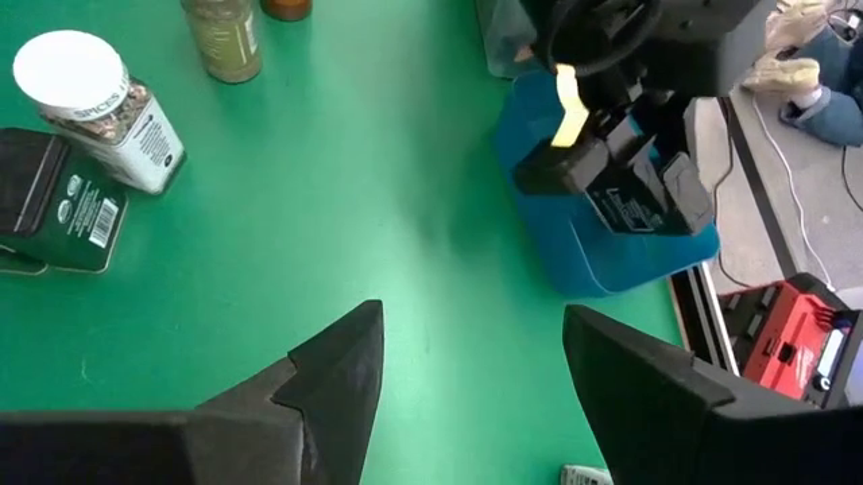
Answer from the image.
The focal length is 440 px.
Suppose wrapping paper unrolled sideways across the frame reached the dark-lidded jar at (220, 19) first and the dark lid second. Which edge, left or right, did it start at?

Right

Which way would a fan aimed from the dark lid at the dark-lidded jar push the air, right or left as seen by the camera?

Right

